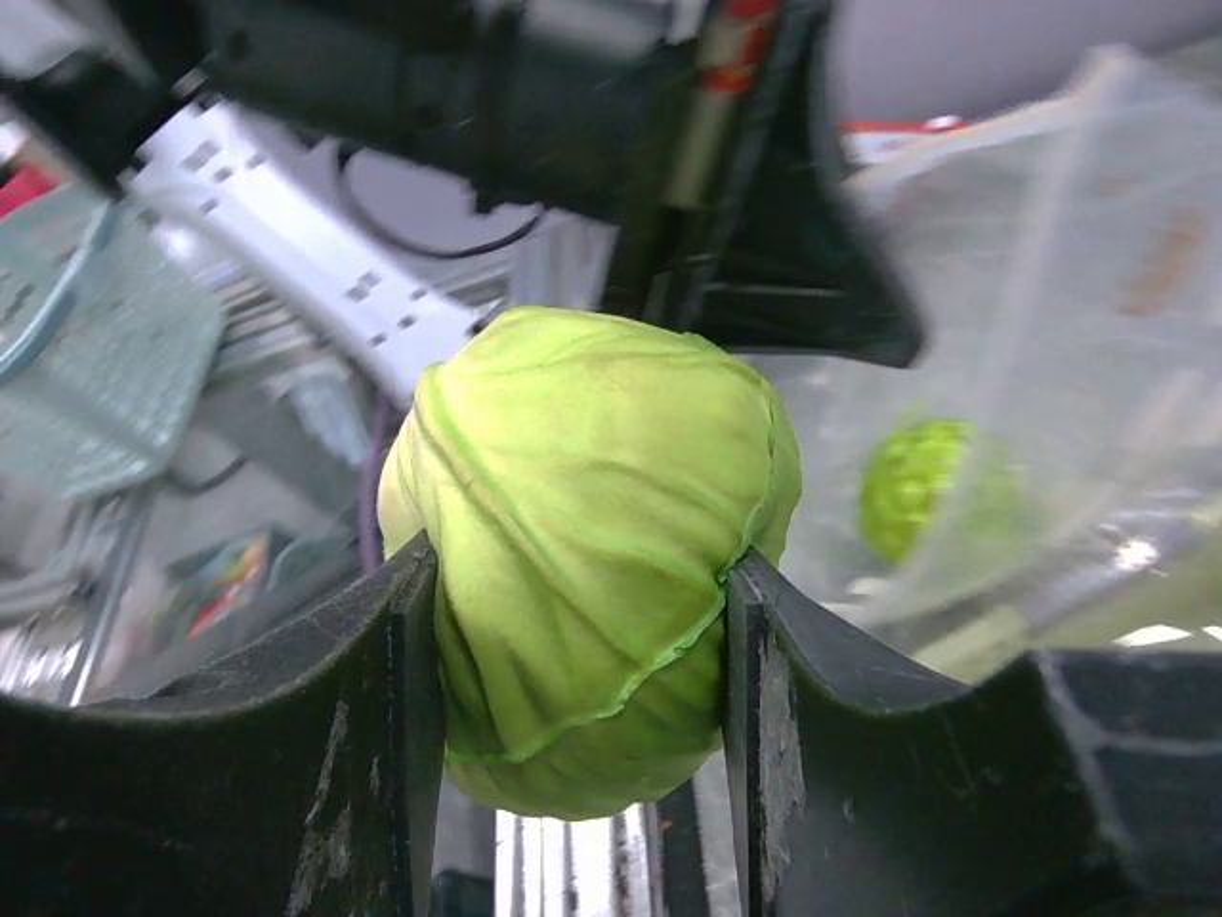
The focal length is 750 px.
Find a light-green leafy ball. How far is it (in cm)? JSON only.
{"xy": [592, 575], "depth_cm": 11.2}
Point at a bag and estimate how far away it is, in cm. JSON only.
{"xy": [913, 488], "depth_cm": 36.7}
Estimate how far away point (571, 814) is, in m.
0.129
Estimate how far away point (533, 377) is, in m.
0.128
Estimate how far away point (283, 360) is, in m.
0.778
